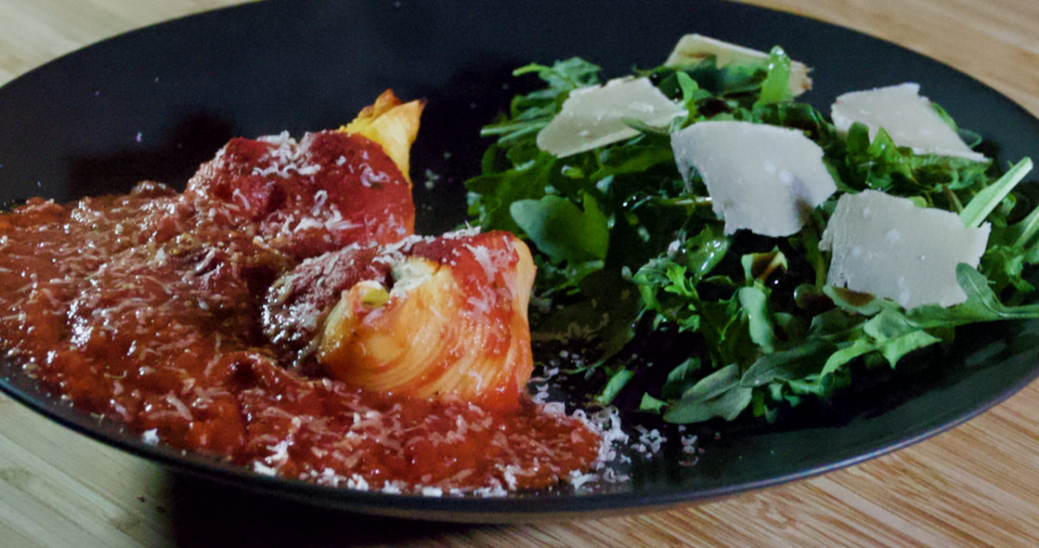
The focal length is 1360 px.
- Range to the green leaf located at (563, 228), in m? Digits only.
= 0.357
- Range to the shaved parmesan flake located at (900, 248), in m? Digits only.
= 0.313
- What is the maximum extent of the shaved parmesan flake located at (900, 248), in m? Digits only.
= 0.036
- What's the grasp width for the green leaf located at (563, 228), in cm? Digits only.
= 1.9
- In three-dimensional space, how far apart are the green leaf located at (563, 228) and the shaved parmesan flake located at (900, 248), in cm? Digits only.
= 8.8
